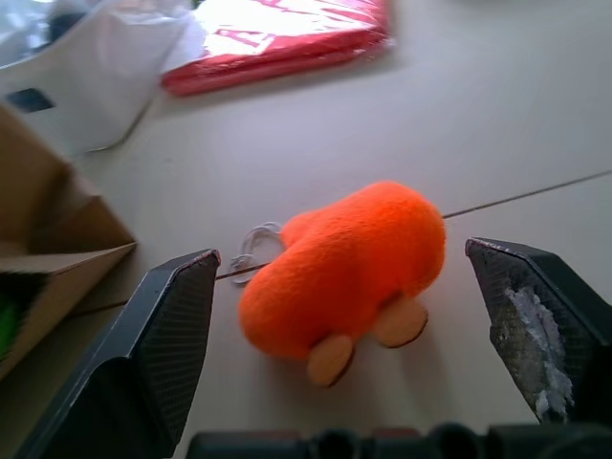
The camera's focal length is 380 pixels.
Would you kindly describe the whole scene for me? A soft, bright orange toy with two tan, foot-like parts rests on a pale surface between two dark gripper fingers. An open cardboard box is at the left, with a white container or bag behind it. A shiny red package lies near the top of the view.
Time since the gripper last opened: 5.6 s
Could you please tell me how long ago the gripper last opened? The gripper last opened 5.6 seconds ago.
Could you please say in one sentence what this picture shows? The picture shows a fuzzy orange toy on a light-coloured surface between the black fingers of a gripper, with a box and some packaging nearby.
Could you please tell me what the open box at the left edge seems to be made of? It seems to be made of brown cardboard.
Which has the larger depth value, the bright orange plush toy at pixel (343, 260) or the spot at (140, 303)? The bright orange plush toy at pixel (343, 260).
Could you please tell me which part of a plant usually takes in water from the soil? The roots usually take in water from the soil.
